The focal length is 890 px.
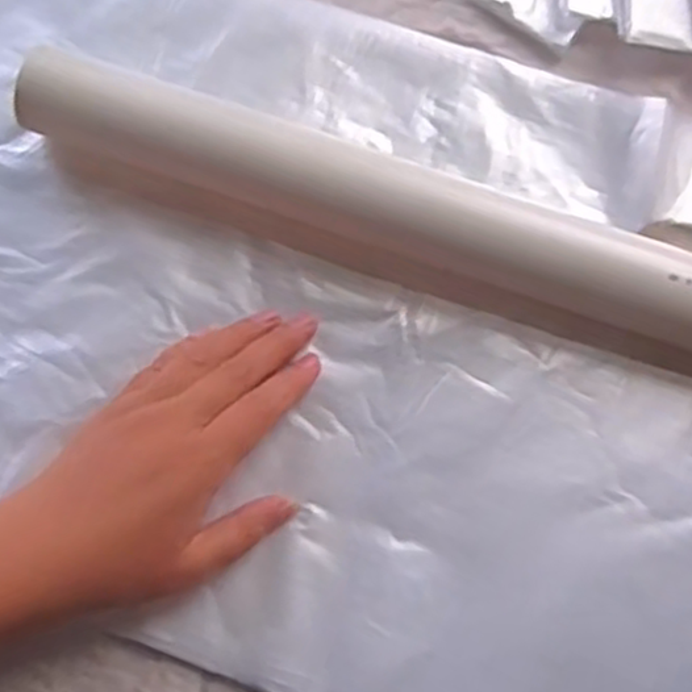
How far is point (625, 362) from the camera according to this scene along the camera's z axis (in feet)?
1.30

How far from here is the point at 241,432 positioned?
36.3 centimetres

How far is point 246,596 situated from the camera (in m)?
0.38

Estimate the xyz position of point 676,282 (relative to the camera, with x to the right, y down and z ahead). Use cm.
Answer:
(13.5, -2.6, 36.9)

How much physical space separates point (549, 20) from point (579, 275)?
0.13 metres

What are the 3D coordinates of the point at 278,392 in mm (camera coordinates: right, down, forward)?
(-29, 20, 375)

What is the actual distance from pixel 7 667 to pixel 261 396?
0.16 m

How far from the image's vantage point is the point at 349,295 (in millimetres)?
400

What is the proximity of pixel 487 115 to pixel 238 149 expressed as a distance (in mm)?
118

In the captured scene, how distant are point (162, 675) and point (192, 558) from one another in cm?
6.3

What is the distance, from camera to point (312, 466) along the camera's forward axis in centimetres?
38.9

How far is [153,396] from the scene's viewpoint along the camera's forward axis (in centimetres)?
36.3

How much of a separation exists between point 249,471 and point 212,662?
8.1 centimetres

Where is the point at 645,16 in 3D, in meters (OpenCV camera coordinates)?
(0.138, -0.153, 0.417)

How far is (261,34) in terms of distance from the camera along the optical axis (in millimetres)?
416

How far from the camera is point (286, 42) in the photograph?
415 mm

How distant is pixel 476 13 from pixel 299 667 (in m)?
0.31

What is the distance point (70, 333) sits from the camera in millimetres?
396
